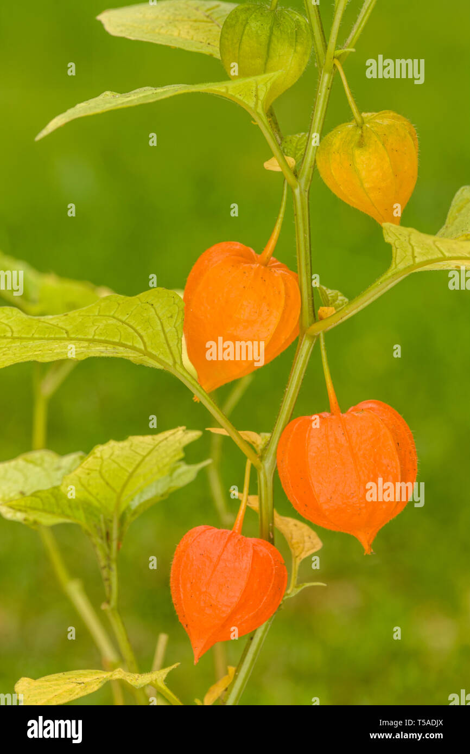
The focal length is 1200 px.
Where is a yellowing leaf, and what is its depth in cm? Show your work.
Location: (87, 684)
Endpoints: (16, 690), (176, 666)
Apparent span = √((176 - 16)² + (690 - 666)²) = 162 px
True span ≈ 5.9 cm
Distance = focal length · true span / apparent span = 1200 · 5.9 / 162 = 43.7 cm
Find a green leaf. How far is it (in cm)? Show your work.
Location: (152, 94)
Endpoints: (36, 137), (276, 78)
Apparent span = √((276 - 36)² + (137 - 78)²) = 247 px
True span ≈ 8.1 cm
Distance = focal length · true span / apparent span = 1200 · 8.1 / 247 = 39.4 cm
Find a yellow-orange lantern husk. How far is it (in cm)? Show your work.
Location: (348, 467)
Endpoints: (282, 485), (415, 448)
Apparent span = √((415 - 282)² + (485 - 448)²) = 138 px
True span ≈ 4.9 cm
Distance = focal length · true span / apparent span = 1200 · 4.9 / 138 = 42.6 cm
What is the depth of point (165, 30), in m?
0.490
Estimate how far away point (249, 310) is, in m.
0.425
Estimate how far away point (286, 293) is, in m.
0.434
